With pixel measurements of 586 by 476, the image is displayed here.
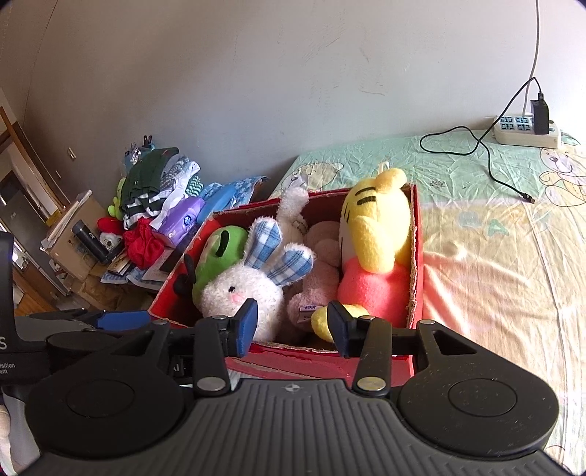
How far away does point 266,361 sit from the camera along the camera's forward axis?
0.228m

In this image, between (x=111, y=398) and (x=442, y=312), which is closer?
(x=111, y=398)

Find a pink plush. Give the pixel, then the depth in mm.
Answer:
[314,282], 246 mm

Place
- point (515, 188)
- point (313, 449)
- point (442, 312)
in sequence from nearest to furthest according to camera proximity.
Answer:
point (313, 449) < point (442, 312) < point (515, 188)

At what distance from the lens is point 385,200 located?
8.73 inches

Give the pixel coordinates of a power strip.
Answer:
(523,130)

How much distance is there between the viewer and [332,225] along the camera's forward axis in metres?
0.318

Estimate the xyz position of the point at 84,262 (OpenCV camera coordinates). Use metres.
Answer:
(-0.972, 0.119, 0.988)

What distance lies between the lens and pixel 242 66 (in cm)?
62.4

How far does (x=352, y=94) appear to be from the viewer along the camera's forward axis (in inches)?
23.29

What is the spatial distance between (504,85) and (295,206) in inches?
22.48

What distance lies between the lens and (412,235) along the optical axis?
0.217 metres

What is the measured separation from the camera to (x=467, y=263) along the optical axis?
30.4cm

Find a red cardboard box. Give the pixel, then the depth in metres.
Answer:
[415,234], 0.218 metres

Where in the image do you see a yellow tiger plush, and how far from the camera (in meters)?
[373, 234], 0.198 meters

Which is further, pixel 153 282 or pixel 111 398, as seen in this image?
pixel 153 282

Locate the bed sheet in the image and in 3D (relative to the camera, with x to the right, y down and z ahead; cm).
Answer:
(494,256), at (26.9, 2.6, 29.4)

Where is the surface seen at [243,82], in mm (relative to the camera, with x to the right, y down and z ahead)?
(-139, -430, 661)

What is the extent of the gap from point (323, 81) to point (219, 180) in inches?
21.89

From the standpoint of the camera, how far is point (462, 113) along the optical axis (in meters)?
0.506

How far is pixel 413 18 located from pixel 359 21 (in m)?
0.121

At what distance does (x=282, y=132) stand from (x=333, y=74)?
234 millimetres

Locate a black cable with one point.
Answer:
[489,162]
